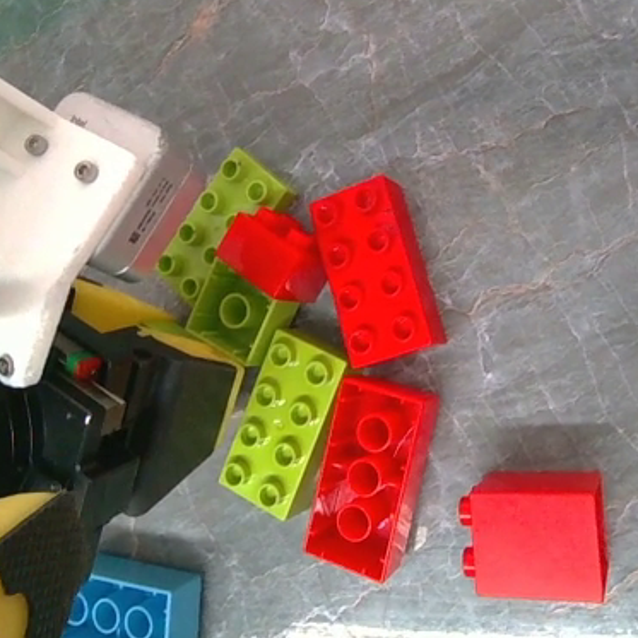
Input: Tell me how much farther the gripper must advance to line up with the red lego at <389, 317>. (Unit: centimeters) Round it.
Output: 14 cm
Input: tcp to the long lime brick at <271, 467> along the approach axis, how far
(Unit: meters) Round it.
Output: 0.12 m
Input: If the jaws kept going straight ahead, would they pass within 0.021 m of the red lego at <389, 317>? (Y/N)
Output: N
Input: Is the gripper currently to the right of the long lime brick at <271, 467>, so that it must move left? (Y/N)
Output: Y
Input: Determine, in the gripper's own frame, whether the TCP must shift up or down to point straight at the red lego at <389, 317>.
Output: down
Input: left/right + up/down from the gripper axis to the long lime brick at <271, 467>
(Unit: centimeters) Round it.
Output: left: 5 cm, down: 10 cm
